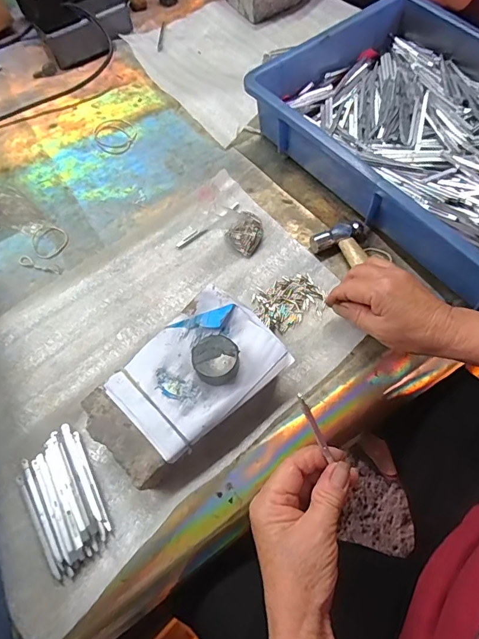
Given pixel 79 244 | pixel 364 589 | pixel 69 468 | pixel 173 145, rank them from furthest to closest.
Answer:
pixel 173 145 > pixel 79 244 > pixel 364 589 > pixel 69 468

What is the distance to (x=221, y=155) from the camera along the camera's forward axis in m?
0.531

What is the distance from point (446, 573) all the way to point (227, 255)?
34.5 cm

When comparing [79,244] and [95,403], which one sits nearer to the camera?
[95,403]

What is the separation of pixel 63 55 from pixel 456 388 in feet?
2.242

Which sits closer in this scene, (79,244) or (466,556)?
(466,556)

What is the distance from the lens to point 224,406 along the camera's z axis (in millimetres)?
356

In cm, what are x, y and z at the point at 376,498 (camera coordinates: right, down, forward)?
(27.1, 35.3, 82.9)

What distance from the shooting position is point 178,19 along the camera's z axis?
2.129ft

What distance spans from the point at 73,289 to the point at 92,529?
8.90 inches

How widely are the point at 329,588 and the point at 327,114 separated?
50.7 cm

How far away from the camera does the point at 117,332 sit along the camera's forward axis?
41.9 cm

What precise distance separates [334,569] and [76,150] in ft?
1.749

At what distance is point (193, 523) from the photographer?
1.163 ft

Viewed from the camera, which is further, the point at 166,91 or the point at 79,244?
the point at 166,91

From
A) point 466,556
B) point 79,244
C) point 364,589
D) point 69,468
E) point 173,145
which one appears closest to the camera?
point 466,556

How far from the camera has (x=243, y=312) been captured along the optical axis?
1.268 feet

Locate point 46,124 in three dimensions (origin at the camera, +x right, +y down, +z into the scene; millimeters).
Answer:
(-253, -256, 562)

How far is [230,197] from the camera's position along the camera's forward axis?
1.642ft

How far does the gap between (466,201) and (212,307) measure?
0.942 ft

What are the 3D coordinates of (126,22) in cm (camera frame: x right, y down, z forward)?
(-16.2, -42.9, 61.0)

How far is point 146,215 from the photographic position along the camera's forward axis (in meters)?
0.496

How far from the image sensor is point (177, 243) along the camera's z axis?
18.59 inches
